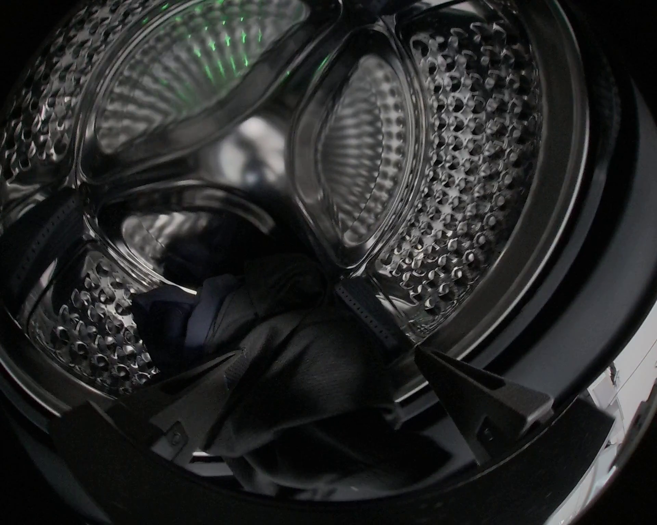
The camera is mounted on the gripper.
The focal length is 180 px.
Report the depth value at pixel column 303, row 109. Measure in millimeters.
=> 140 mm
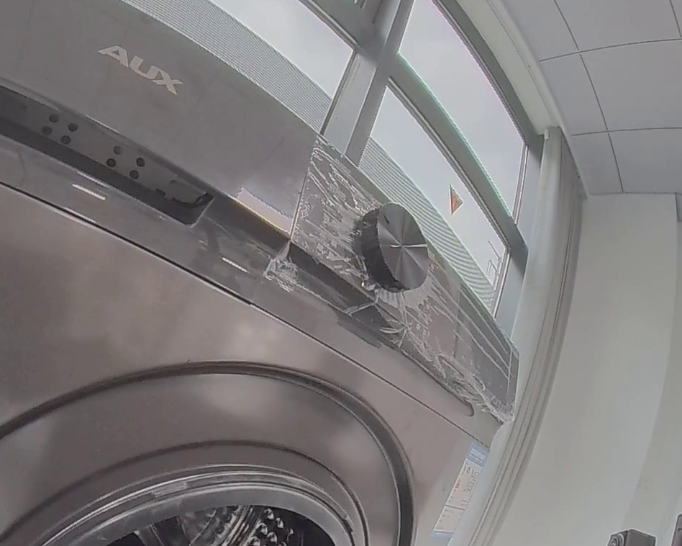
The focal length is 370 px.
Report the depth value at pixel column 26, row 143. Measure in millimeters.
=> 125 mm
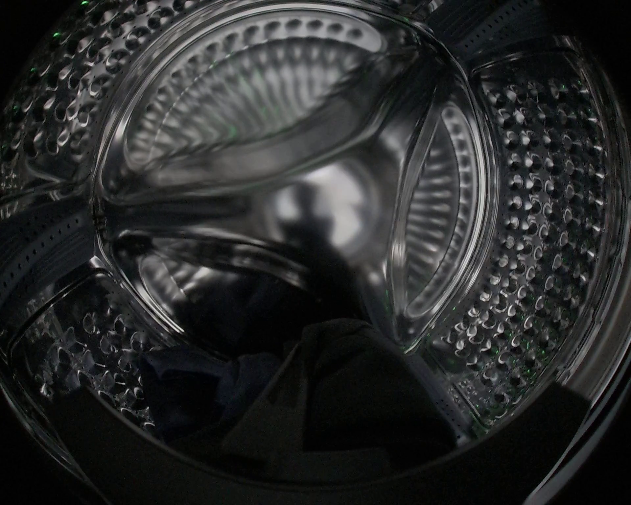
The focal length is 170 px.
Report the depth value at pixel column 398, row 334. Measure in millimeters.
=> 198 mm
